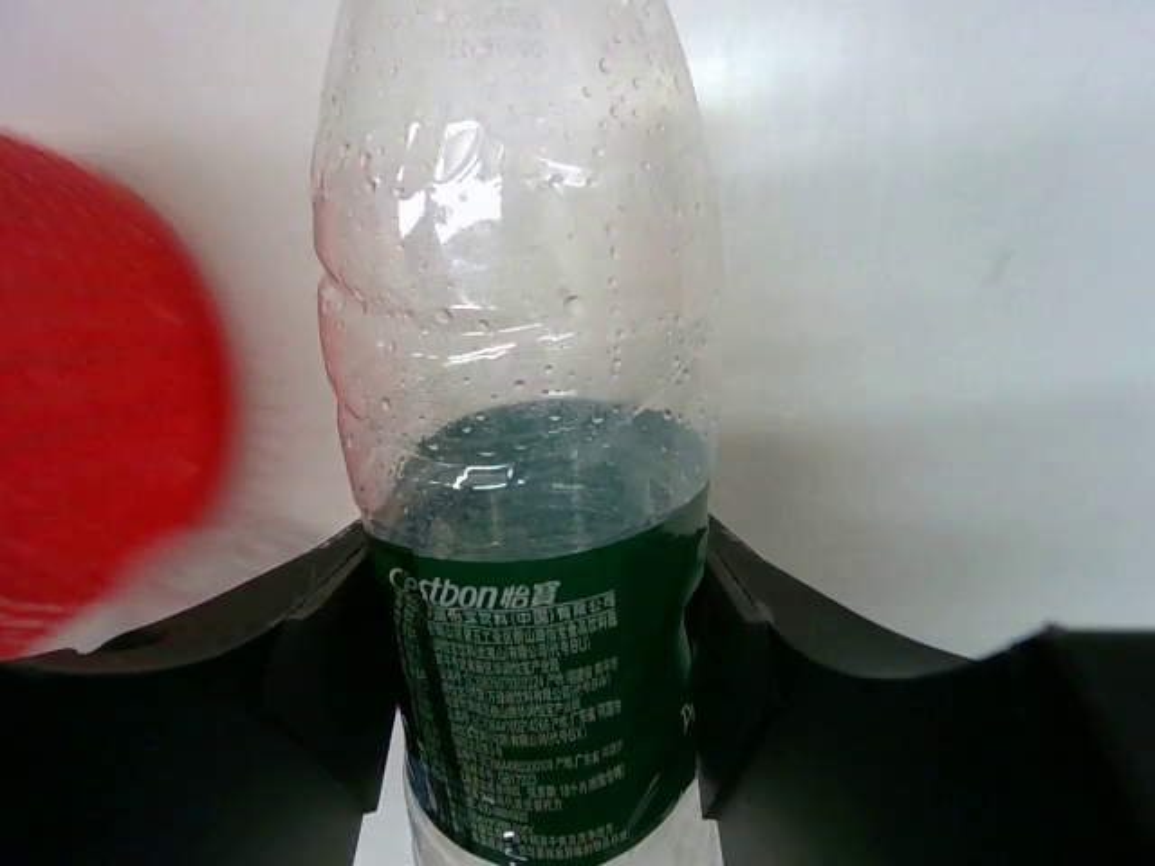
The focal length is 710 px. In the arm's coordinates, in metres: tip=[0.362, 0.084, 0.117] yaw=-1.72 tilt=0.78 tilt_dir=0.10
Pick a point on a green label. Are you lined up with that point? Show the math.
Green label: at (547, 708)
Where the gripper would land if lowered vertically: (632, 450)
Gap right in the image ≈ 0.015 m (measured parallel to the ground, though from here the point appears left of the landing spot)
Gap up in the image ≈ -0.013 m
Image right, in the arm's axes = (cos(yaw), sin(yaw)) = (cos(-1.72), sin(-1.72)) = (-0.149, -0.989)
Image up, in the arm's axes = (-sin(yaw), cos(yaw)) = (0.989, -0.149)
Move = gap right · image right + gap up · image up = 0.015 · (-0.149, -0.989) + (-0.013) · (0.989, -0.149) = (-0.015, -0.013) m
New position = tip + move = (0.362, 0.084) + (-0.015, -0.013) = (0.347, 0.071) m
Length of the move = √((-0.015)² + (-0.013)²) = 0.01985 m
Lined up (within 0.02 m)? 0.01985 < 0.02, so yes
